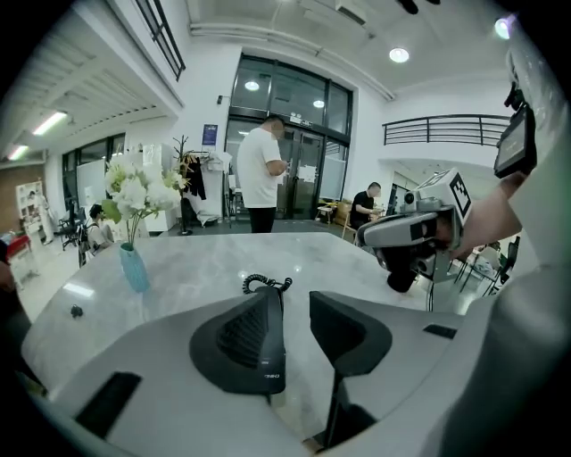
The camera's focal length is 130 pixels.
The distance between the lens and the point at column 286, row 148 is 2.90 m.
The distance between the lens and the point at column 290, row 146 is 2.90 m.
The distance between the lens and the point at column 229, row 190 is 2.45 m.
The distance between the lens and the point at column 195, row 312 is 0.06 m.
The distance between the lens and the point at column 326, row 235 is 0.73 m.
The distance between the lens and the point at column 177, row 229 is 2.06 m.
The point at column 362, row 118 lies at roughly 2.88 m from the camera.
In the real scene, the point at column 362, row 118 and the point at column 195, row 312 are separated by 4.78 m, point to point.
